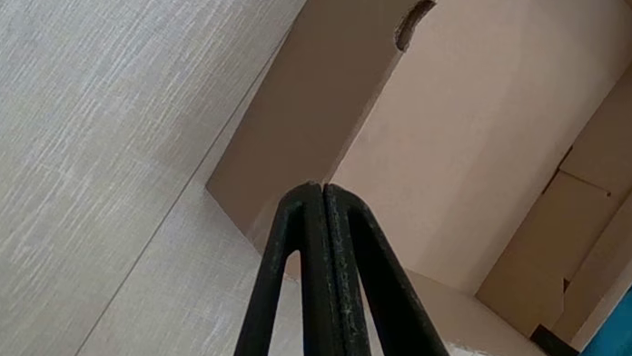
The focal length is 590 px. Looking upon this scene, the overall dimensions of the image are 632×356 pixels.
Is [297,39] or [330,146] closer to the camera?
[330,146]

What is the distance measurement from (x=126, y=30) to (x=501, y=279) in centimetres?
40.5

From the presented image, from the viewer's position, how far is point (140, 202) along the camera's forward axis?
14.93 inches

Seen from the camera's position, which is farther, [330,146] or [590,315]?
[590,315]

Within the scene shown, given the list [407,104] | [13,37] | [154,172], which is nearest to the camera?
[13,37]

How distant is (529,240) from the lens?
0.562 m

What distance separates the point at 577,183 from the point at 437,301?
179 mm

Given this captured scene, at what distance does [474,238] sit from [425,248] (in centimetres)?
5.6

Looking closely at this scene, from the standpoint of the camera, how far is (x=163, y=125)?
37.1 cm

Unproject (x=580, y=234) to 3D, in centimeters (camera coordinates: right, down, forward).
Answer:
(22.9, 5.0, 53.0)

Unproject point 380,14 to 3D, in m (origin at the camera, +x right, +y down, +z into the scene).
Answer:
(0.034, -0.087, 0.330)

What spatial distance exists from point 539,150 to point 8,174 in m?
0.439

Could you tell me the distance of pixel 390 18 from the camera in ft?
1.056

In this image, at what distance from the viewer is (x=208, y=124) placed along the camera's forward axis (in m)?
0.386

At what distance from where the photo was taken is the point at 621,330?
689 mm

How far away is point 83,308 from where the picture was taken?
38.2 cm

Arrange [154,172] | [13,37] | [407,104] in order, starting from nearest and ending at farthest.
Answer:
[13,37] → [154,172] → [407,104]

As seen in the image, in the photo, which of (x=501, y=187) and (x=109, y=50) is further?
(x=501, y=187)

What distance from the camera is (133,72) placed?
351 millimetres

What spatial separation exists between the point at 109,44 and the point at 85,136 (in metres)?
0.056

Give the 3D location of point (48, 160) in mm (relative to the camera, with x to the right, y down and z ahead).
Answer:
(-159, -11, 341)

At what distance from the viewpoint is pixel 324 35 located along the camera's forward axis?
363 millimetres

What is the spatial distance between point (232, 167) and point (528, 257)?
31.4cm
